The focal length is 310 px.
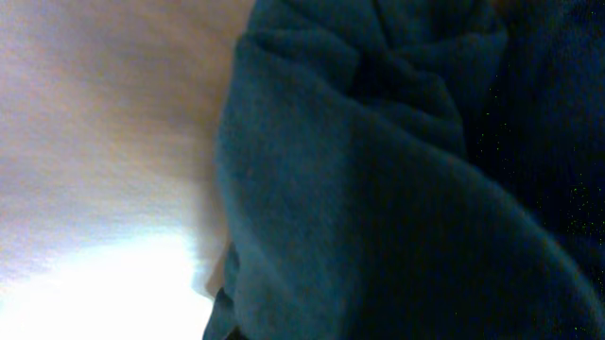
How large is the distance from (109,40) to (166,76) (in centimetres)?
1.5

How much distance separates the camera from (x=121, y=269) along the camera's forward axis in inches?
3.94

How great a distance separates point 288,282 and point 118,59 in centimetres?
7.0

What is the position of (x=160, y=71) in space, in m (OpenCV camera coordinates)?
(-0.037, -0.026, 0.081)

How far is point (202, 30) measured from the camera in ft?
0.26

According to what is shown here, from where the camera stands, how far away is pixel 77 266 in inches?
3.74

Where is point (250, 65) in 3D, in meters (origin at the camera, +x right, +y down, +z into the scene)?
(-0.013, -0.027, 0.080)

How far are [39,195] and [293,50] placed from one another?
0.08m

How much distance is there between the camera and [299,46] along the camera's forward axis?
82mm

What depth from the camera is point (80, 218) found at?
8.9 centimetres

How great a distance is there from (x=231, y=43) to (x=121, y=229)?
0.215ft

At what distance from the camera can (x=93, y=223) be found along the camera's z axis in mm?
91

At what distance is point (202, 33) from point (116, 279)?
8.3 centimetres

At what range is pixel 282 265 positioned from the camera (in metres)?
0.07

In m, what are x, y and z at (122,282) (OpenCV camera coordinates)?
(-0.060, 0.038, 0.102)

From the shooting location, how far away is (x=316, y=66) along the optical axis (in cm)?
8.5

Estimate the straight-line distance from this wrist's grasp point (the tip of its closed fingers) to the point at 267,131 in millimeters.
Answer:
47

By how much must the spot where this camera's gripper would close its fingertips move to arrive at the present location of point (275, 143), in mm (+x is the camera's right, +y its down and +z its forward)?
(-6, -42, -14)

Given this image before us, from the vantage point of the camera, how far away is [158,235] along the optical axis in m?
0.10
